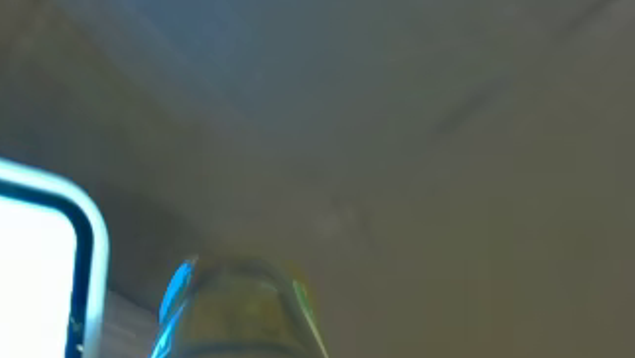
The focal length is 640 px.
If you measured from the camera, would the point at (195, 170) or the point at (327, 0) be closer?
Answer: It's the point at (327, 0).
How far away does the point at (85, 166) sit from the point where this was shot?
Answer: 277 mm.
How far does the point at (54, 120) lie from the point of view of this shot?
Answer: 263 mm.
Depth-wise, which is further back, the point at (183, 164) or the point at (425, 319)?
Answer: Looks like the point at (425, 319).
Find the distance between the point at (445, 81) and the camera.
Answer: About 236 mm from the camera.
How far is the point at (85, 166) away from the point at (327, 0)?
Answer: 131 mm or so.
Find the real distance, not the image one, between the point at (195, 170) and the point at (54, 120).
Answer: Straight line: 63 mm.
